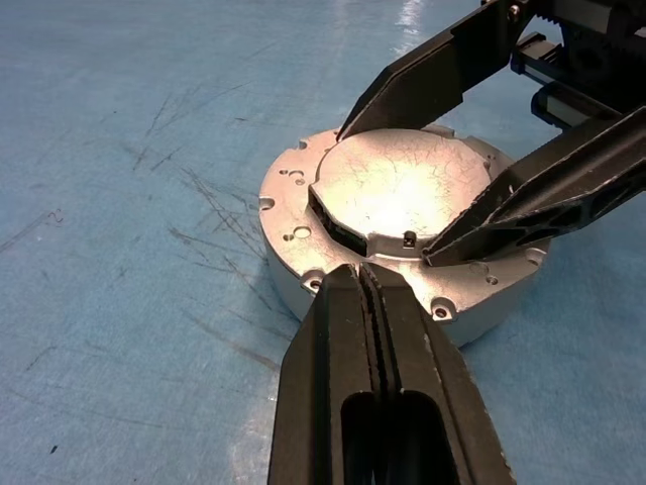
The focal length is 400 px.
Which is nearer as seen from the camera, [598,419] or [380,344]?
[380,344]

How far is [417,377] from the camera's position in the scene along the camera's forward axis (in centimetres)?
6.1

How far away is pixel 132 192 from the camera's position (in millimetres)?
181

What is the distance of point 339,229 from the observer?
0.119 metres

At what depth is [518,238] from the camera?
0.353 feet

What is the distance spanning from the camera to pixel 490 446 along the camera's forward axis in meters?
0.054

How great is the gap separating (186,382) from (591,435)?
0.123 m

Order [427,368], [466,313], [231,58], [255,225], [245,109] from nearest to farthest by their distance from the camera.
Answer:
1. [427,368]
2. [466,313]
3. [255,225]
4. [245,109]
5. [231,58]

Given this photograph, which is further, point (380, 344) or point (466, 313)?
point (466, 313)

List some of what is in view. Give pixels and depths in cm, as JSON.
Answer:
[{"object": "lid", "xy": [396, 193], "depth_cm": 12.6}, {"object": "motor housing", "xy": [304, 248], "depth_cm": 11.9}]

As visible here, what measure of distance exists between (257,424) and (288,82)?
8.07 inches

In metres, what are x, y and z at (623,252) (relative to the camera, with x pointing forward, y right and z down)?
(0.160, 0.124, 0.003)

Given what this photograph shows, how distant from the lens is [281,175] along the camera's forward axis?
14.0 cm

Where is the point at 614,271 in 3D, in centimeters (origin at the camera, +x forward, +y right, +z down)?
(15.3, 11.6, 1.0)

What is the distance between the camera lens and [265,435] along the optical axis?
115mm

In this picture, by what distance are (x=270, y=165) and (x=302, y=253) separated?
0.293ft

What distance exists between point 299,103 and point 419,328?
19.2 centimetres

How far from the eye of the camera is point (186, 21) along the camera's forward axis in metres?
0.313
